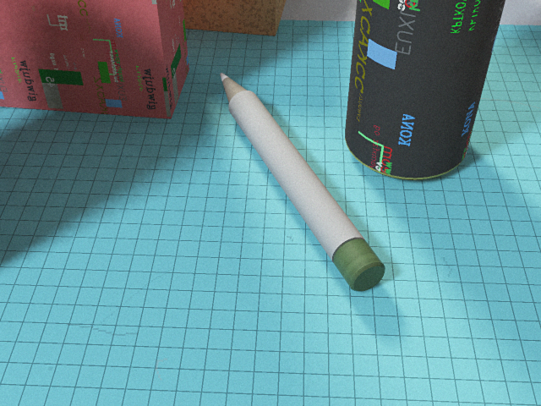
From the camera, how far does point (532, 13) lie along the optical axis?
39.1 cm

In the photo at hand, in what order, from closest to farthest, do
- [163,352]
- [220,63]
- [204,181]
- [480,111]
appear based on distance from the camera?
[163,352] < [204,181] < [480,111] < [220,63]

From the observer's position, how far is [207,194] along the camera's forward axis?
0.934 feet

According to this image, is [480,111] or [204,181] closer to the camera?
[204,181]

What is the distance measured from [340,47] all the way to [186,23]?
84 mm

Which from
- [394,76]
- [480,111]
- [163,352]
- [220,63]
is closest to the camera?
[163,352]

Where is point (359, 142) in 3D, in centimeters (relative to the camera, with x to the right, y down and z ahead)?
(3.7, -2.5, 28.7)

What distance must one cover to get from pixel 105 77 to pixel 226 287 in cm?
11.8

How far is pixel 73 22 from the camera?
0.290 meters

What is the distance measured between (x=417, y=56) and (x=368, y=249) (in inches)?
2.77

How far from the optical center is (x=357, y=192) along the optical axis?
0.285 metres

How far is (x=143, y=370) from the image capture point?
0.225 metres

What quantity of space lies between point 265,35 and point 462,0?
0.159m

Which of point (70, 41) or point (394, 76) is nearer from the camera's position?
point (394, 76)

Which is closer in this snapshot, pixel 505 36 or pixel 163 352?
pixel 163 352

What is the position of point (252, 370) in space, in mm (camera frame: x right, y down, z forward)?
(-6, 54, 225)

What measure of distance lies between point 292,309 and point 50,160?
0.130 meters

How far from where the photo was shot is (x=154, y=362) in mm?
227

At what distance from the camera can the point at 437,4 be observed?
0.231m

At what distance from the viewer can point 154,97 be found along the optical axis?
0.312m

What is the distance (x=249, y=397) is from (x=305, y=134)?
134 mm

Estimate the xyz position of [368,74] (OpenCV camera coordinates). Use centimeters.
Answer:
(3.7, -4.9, 26.3)

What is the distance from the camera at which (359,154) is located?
29.0 cm
